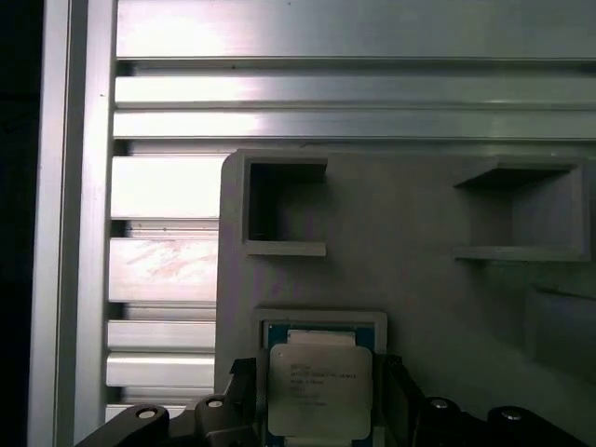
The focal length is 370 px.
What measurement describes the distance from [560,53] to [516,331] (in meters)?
0.136

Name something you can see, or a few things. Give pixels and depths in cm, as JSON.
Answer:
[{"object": "cpu", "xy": [318, 392], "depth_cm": 15.0}]

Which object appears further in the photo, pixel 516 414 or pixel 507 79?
pixel 507 79

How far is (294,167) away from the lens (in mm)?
141

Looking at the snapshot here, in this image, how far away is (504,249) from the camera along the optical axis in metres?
0.131

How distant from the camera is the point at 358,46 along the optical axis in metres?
0.181

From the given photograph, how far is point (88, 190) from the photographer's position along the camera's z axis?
179 millimetres

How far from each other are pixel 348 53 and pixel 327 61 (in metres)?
0.011

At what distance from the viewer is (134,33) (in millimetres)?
183

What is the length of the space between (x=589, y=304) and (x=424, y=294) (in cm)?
6.0

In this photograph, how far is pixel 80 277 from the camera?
0.177 meters

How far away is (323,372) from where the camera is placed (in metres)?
0.151

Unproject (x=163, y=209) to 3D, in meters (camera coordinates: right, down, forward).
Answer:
(-0.064, -0.008, 0.179)

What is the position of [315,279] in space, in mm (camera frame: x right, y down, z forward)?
(9, 24, 169)

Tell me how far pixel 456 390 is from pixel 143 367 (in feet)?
0.479

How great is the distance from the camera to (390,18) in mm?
181

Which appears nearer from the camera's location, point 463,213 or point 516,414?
point 516,414
